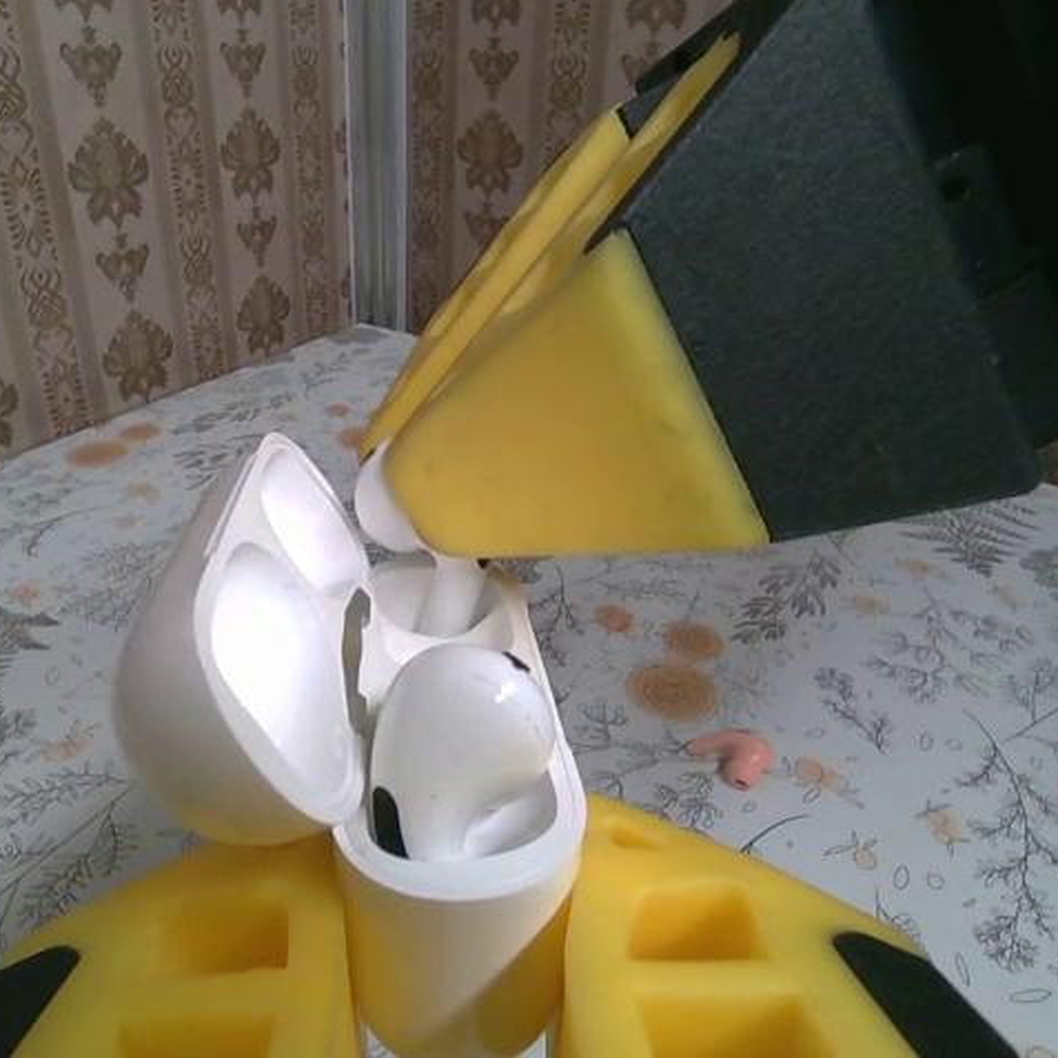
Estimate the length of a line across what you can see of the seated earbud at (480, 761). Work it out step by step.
Actual span ≈ 1.4 cm
Edges: (373, 734), (539, 776)
Apparent span = √((539 − 373)² + (776 − 734)²) = 171 px
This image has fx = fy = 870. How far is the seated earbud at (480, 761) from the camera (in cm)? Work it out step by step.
Distance from the camera = focal length × actual span / apparent span = 870 × 1.4 / 171 = 7.1 cm
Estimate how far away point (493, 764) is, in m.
0.068
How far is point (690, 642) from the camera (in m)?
0.416
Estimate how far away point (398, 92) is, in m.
0.787
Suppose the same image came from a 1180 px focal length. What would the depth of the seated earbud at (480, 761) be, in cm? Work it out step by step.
Distance from the camera = focal length × actual span / apparent span = 1180 × 1.4 / 171 = 9.7 cm
